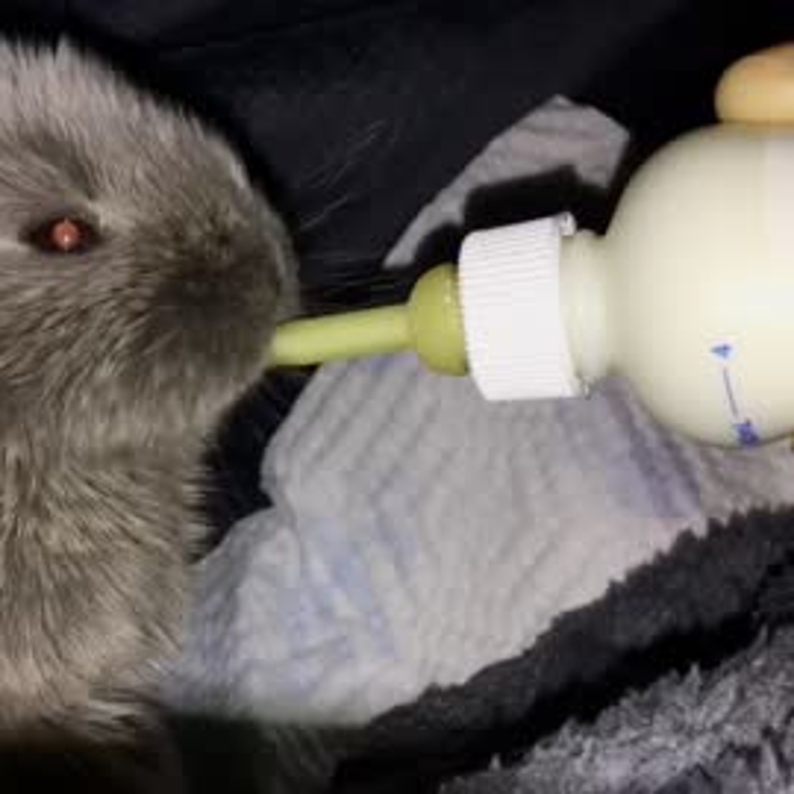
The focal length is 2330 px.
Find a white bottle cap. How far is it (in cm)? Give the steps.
Location: (519, 310)
Edge pixels: (510, 227), (524, 398)
Size in pixels = sqrt((524 - 510)^2 + (398 - 227)^2) = 172 px
Physical size ≈ 2.2 cm
Distance = focal length * physical size / size in pixels = 2330 * 2.2 / 172 = 29.8 cm
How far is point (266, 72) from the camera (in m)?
0.390
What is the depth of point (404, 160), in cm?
39.9
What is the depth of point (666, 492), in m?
0.379
